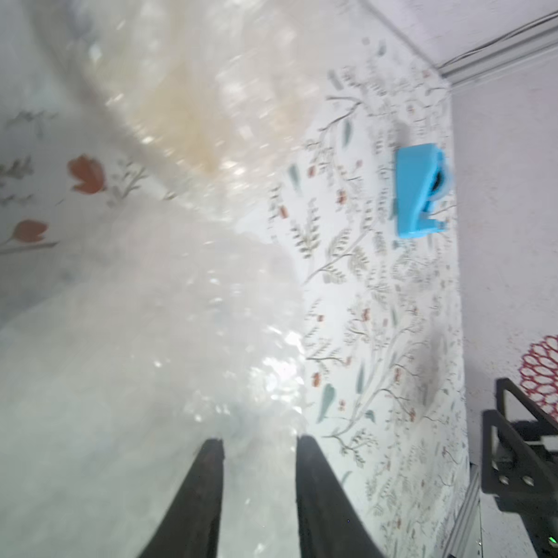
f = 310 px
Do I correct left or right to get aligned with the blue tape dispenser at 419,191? right
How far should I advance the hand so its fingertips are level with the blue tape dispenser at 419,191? approx. 27.9 cm
